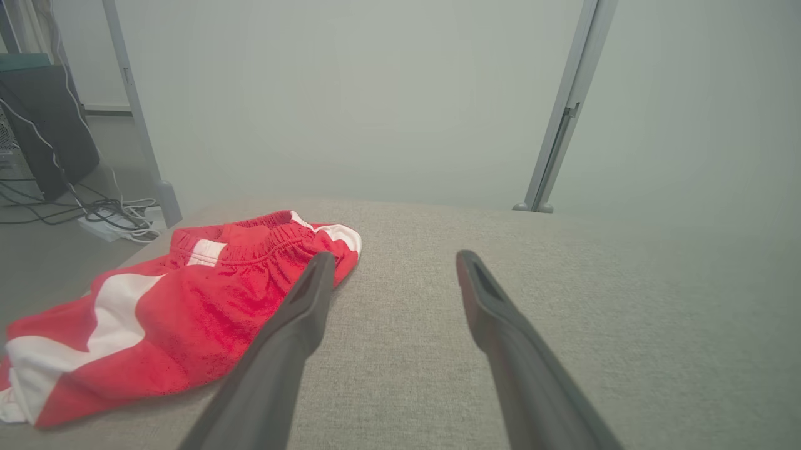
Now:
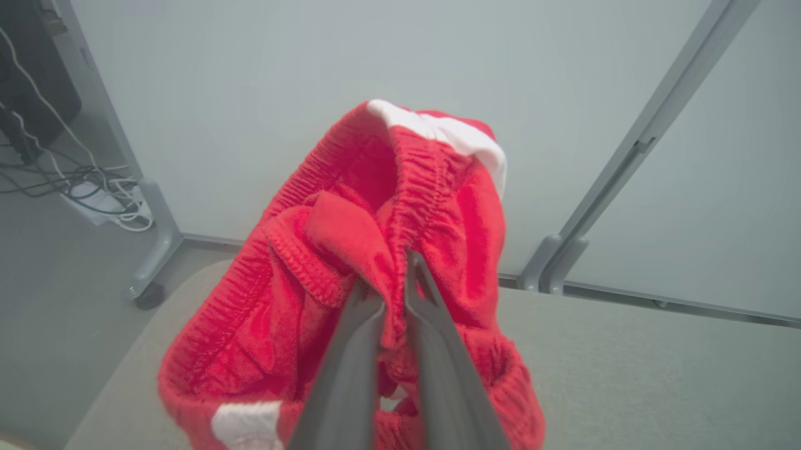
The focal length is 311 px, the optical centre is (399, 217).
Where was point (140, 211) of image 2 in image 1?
[151, 228]
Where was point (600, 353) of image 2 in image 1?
[545, 220]
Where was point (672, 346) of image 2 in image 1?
[611, 222]
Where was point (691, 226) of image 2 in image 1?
[637, 182]
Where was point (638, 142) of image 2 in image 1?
[567, 109]
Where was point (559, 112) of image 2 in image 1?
[497, 89]
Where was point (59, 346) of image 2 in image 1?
hidden
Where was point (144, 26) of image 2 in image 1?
[177, 50]
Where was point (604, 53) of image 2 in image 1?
[519, 38]
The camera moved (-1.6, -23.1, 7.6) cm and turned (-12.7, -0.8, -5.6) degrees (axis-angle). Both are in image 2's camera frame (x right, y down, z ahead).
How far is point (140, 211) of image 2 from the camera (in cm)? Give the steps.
In image 1: (151, 228)
Lens distortion: small
Corrected for the turn = (151, 228) rotated by (12.7, 0.8, 5.6) degrees = (155, 134)
Disparity in y = 134 - 211 = -77 px
Pixels from centre = 134 - 217 = -83 px
Depth = (focal length · move down - pixels from centre · move ahead) / disparity = (311 · (-23.1) - (-83) · 7.6) / (-77) = (-7184.1 - (-630.8)) / (-77) = -6553.3 / (-77) = 85.1 cm
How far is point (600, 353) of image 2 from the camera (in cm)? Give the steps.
In image 1: (545, 220)
Lens distortion: small
Corrected for the turn = (545, 220) rotated by (12.7, 0.8, 5.6) degrees = (555, 165)
Disparity in y = 165 - 353 = -188 px
Pixels from centre = 165 - 217 = -52 px
Depth = (focal length · move down - pixels from centre · move ahead) / disparity = (311 · (-23.1) - (-52) · 7.6) / (-188) = (-7184.1 - (-395.2)) / (-188) = -6788.9 / (-188) = 36.1 cm
